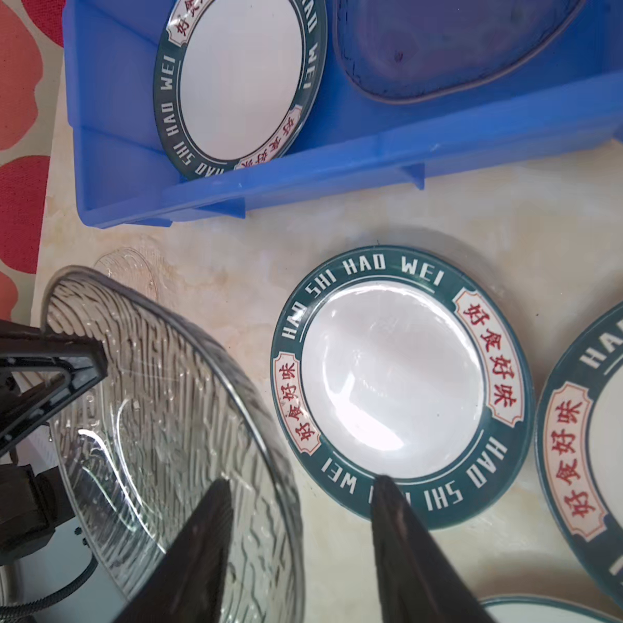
Determine the axial distance between the fingertips and the blue bin at (373, 146). Answer in cm. Answer in JSON. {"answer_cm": 10.1}
In your own frame, how far and which ways do you need to move to touch the white lettered plate at (241, 53) in cm? Answer in JSON. Positive means left and up and forward. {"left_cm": 4.6, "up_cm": 12.7, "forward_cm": 28.6}
Left or right of the gripper: the blue bin at (373, 146)? Answer in JSON. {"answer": "right"}
